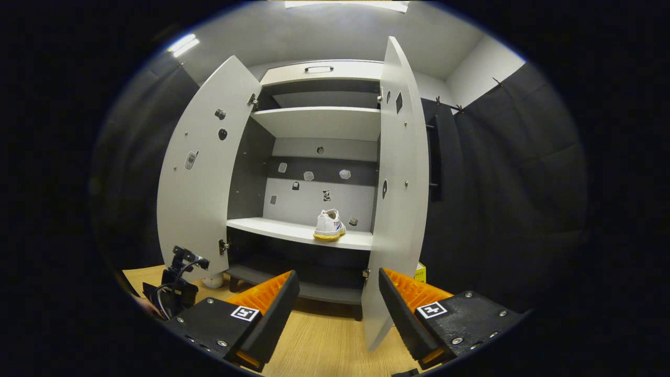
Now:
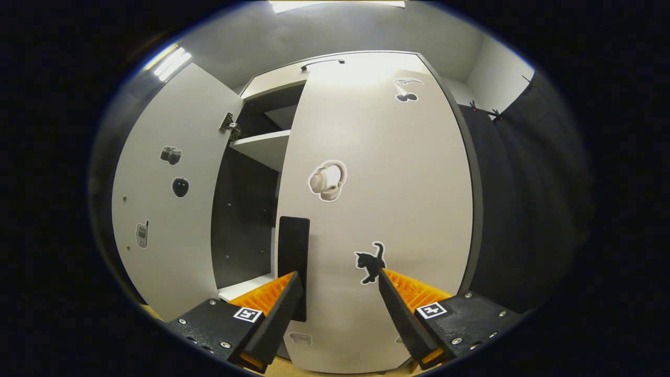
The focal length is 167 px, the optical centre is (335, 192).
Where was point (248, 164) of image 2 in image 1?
[259, 129]
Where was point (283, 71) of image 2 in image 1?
[290, 69]
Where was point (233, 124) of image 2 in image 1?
[255, 101]
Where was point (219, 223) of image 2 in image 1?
[237, 165]
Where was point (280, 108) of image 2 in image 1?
[285, 93]
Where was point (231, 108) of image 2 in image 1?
[255, 90]
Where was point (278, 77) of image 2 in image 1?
[286, 73]
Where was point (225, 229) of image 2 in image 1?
[240, 170]
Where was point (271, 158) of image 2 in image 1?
[274, 127]
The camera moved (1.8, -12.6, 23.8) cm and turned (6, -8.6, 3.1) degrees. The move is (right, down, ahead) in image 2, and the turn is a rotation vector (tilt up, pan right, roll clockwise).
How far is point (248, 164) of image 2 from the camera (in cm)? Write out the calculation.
In image 1: (259, 129)
Lens distortion: too large to triangulate
Depth: about 43.8 cm
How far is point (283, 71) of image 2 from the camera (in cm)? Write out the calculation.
In image 1: (290, 69)
Lens distortion: too large to triangulate
Depth: about 34.5 cm
